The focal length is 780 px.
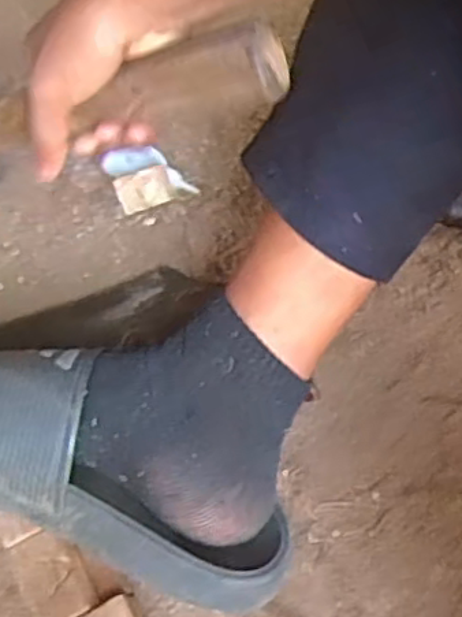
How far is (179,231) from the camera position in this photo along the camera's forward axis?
2.032ft

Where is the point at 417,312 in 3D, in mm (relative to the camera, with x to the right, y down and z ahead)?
(137, 3, 564)

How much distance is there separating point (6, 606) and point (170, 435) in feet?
0.548

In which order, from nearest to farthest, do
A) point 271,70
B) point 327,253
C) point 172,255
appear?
point 271,70 → point 327,253 → point 172,255

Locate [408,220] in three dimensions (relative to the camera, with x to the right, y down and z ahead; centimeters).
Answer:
(9.6, -4.8, 41.5)

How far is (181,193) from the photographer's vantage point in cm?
63.0

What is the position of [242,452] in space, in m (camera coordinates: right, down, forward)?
(0.007, 0.079, 0.439)

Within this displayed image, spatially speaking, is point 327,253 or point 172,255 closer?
point 327,253

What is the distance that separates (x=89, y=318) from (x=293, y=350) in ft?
0.671

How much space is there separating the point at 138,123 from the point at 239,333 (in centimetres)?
12.5

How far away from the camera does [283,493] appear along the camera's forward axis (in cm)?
50.7

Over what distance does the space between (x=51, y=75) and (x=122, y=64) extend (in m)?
0.035

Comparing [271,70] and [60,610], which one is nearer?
[271,70]

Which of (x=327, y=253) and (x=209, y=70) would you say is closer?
(x=209, y=70)

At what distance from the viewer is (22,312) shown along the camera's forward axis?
59.4cm

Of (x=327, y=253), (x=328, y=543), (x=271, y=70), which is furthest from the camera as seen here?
(x=328, y=543)

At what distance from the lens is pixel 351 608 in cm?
47.5

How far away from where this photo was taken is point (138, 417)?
43.5 cm

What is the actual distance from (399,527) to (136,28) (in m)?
0.331

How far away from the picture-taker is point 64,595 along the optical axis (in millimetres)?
457

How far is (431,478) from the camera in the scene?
498 mm

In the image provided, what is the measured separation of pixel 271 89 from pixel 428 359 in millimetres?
266

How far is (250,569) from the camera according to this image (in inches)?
17.42
